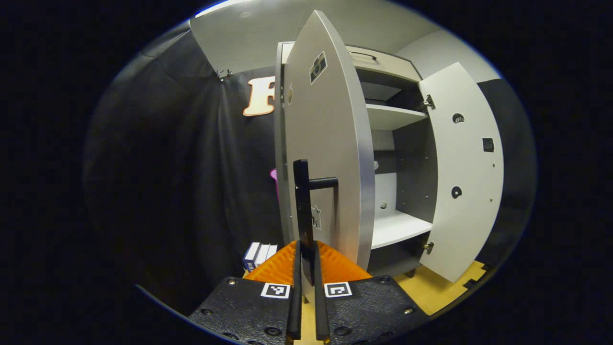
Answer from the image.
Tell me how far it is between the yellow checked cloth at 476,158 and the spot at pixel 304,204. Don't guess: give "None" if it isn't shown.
None
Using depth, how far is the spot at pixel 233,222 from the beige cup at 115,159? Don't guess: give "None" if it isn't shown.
None
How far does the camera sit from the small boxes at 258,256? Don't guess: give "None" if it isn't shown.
Close to 18.6 in.
